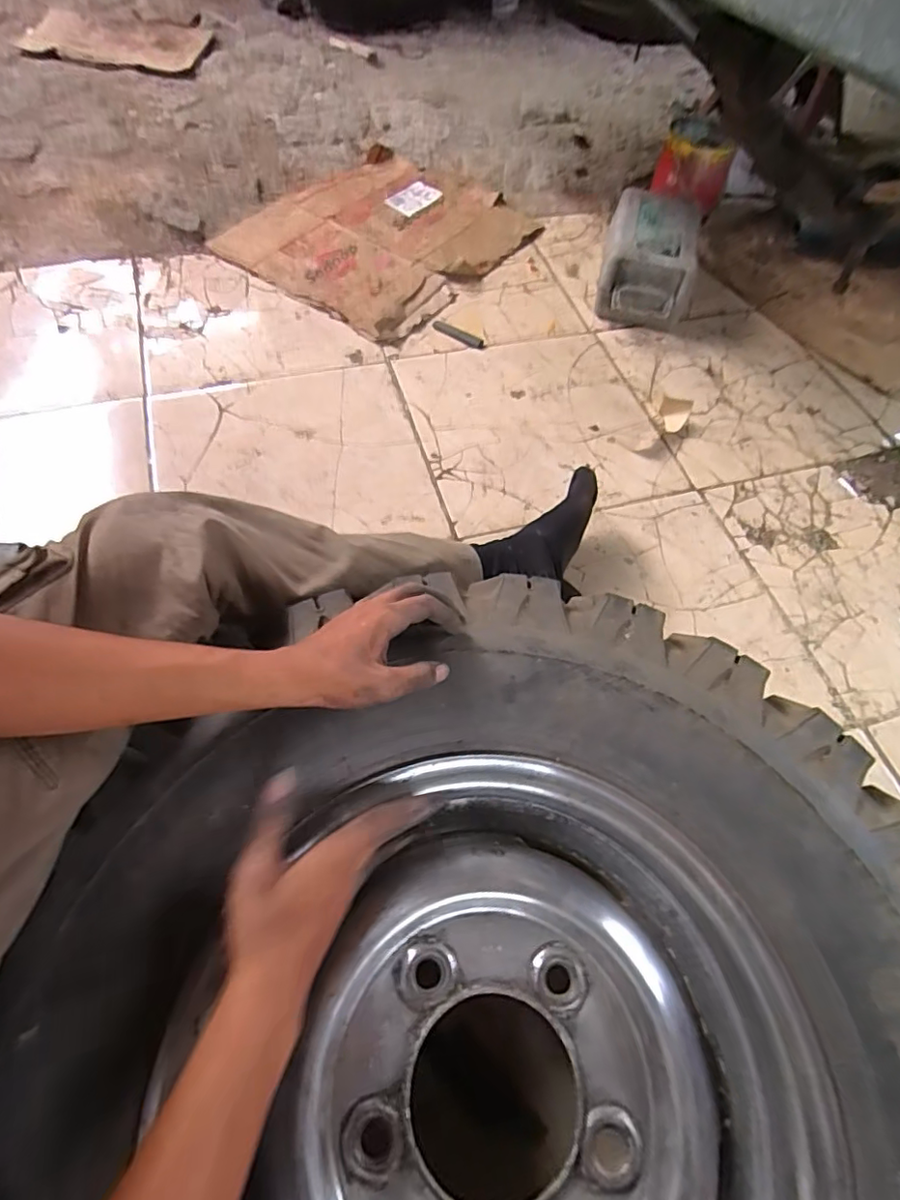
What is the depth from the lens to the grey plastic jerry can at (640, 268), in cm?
97.6
